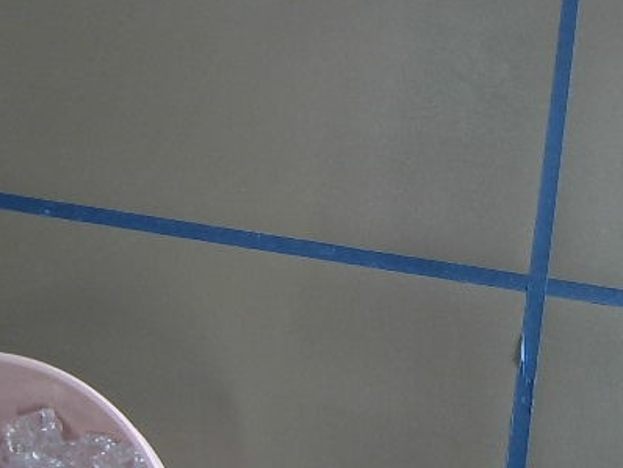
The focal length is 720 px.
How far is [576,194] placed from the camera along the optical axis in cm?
41.0

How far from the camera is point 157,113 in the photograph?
0.461 meters

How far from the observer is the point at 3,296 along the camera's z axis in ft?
1.428

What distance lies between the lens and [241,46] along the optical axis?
1.539 ft

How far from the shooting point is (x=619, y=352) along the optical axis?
0.380 meters

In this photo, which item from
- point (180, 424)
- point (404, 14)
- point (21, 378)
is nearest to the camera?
point (21, 378)

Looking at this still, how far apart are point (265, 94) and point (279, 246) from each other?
0.327 ft

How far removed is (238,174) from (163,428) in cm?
15.1

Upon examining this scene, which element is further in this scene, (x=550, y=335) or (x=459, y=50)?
(x=459, y=50)

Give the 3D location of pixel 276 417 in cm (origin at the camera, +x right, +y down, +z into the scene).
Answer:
(-1.9, 9.9, 39.3)

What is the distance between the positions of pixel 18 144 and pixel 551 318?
33.7cm

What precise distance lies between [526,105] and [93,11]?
287mm

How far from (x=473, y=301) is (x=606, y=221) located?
9.1 centimetres

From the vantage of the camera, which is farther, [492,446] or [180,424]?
[180,424]

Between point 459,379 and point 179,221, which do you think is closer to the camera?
point 459,379

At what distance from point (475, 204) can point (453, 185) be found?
0.017 metres

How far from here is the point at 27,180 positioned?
45.7 cm

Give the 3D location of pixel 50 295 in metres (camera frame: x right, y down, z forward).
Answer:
(-0.148, 0.035, 0.432)

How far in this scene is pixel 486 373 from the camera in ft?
1.265

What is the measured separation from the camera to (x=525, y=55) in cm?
44.3

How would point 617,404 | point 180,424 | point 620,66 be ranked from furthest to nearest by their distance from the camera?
point 620,66 → point 180,424 → point 617,404

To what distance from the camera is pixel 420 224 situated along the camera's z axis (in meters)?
0.417

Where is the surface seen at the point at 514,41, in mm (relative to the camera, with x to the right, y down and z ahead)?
(127, -122, 447)
